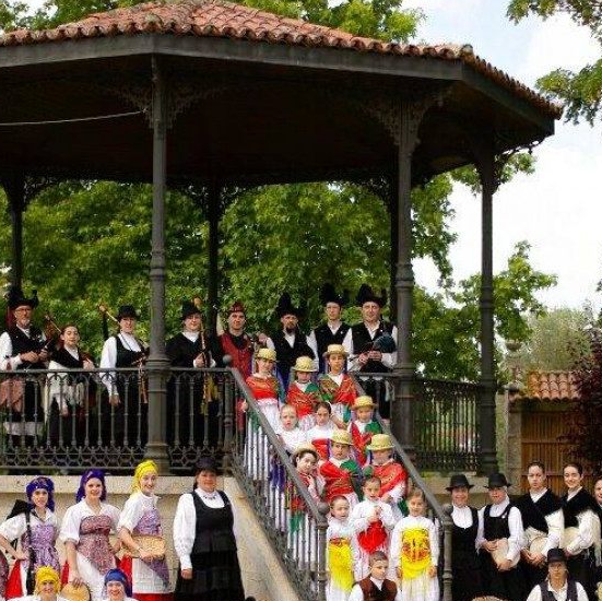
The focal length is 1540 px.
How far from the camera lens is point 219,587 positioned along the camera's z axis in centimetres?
1307

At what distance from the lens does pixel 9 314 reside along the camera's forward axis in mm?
15961

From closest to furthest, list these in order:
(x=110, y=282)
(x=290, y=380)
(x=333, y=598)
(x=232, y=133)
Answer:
(x=333, y=598) < (x=290, y=380) < (x=232, y=133) < (x=110, y=282)

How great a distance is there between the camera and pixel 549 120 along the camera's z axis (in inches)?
675

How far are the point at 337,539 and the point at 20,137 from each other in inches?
295

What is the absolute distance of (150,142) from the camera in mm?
18802

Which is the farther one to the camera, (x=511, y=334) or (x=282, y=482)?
(x=511, y=334)

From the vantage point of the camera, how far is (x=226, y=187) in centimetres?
2079

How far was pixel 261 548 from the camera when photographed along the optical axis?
1352 cm

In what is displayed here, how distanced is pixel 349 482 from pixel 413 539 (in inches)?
38.0

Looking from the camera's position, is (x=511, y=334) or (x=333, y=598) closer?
(x=333, y=598)

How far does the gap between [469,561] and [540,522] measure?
0.81 m

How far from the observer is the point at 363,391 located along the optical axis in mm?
15148

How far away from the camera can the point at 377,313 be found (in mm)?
16472

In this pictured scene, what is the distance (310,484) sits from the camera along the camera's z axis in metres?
13.5

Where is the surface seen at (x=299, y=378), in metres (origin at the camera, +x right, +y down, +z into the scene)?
(-0.01, 0.75, 14.76)

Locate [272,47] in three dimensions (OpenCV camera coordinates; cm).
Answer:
(-26, -235, 1450)

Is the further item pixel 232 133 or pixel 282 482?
pixel 232 133

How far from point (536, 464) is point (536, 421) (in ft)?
72.1

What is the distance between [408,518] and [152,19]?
504 cm

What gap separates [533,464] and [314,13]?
15.5m

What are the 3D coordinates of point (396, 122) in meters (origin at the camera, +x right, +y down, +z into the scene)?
(0.94, -1.75, 15.34)

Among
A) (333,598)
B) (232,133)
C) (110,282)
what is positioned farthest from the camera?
(110,282)
